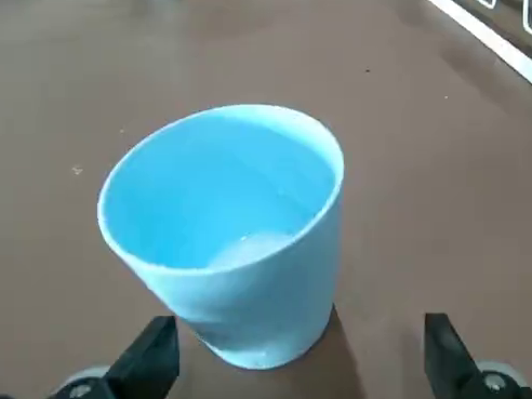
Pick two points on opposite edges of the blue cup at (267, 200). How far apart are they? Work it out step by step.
True span ≈ 7.2 cm
Edges: (165, 303), (332, 136)
Apparent span = √((332 - 165)² + (303 - 136)²) = 236 px
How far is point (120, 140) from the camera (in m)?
0.297
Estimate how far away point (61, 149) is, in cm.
29.4
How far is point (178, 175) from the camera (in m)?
0.156
